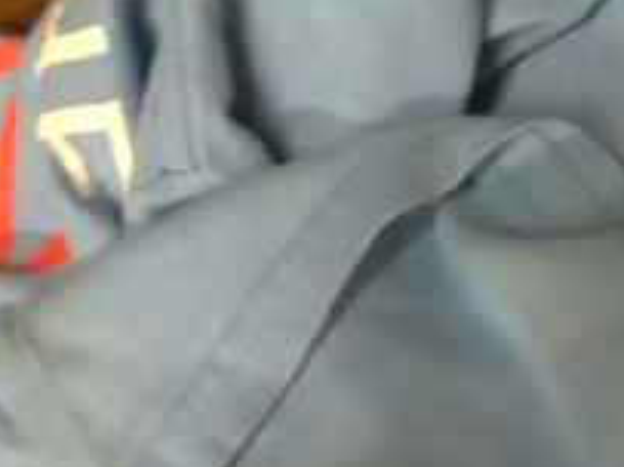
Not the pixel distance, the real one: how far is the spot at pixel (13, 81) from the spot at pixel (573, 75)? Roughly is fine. Roughly 13 centimeters
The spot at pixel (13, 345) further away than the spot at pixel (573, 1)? Yes
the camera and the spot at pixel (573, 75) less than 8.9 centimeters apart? No
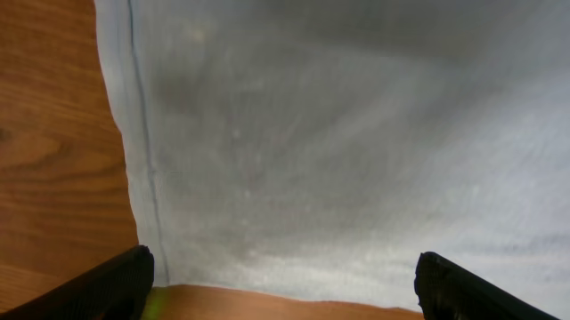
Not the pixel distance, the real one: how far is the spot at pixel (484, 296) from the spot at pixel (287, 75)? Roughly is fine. Roughly 9 centimeters
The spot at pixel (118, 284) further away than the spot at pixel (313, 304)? No
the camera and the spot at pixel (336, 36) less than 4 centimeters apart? No
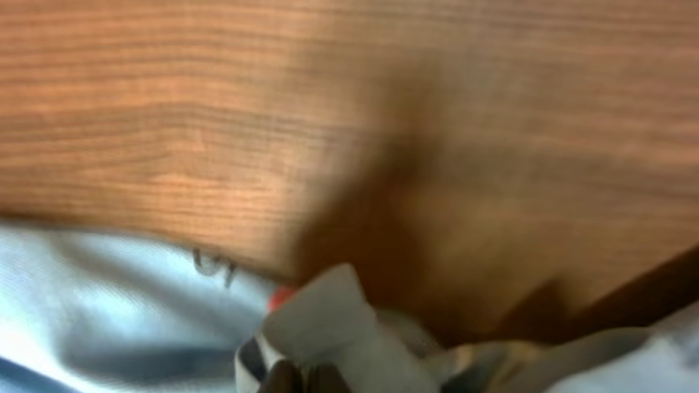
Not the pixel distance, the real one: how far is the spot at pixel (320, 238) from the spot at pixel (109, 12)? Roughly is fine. Roughly 9 centimeters
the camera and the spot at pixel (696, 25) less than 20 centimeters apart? Yes
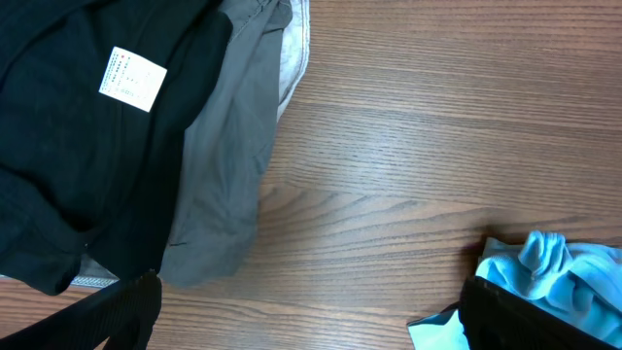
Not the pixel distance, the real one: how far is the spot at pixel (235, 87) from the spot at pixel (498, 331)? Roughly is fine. Roughly 20 centimeters
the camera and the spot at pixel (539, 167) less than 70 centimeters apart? Yes
